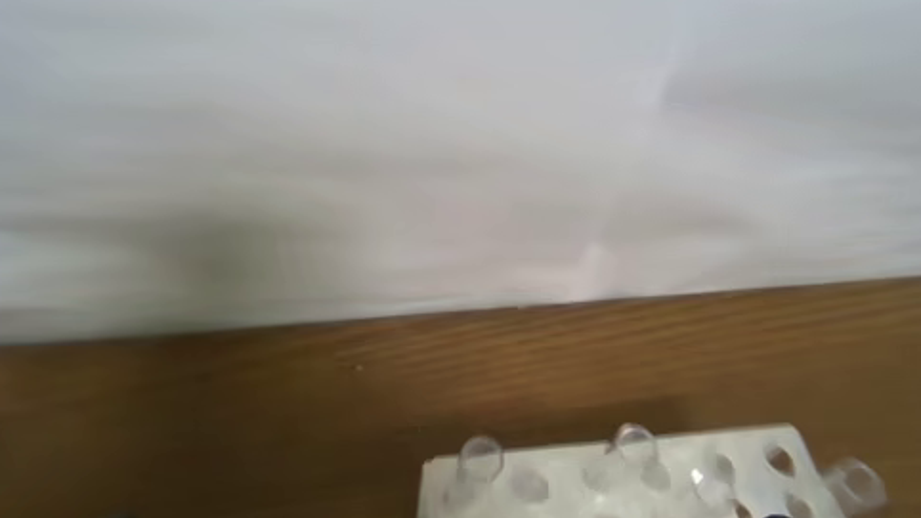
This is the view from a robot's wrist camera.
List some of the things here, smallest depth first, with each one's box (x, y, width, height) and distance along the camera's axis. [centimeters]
clear plastic tube: [443, 436, 61, 74]; 26.7 cm
clear plastic tube: [583, 424, 76, 69]; 27.5 cm
clear plastic tube: [822, 459, 67, 57]; 37.0 cm

